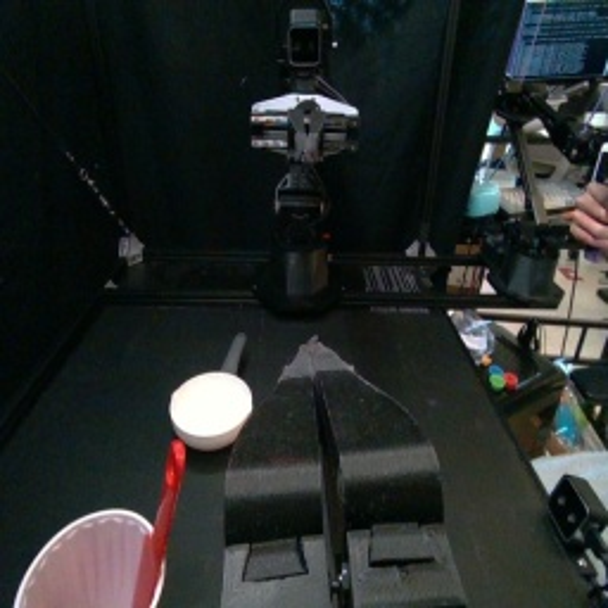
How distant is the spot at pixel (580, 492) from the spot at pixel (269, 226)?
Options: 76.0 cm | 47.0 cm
76.0 cm
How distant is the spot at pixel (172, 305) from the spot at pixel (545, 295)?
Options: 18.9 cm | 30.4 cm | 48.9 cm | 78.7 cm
78.7 cm
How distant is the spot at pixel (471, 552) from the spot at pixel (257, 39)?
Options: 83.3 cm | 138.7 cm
83.3 cm
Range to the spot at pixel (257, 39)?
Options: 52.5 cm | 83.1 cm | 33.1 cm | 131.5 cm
83.1 cm
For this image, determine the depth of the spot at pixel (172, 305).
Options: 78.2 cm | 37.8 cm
78.2 cm
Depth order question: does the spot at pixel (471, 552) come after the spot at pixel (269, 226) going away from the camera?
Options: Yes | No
No
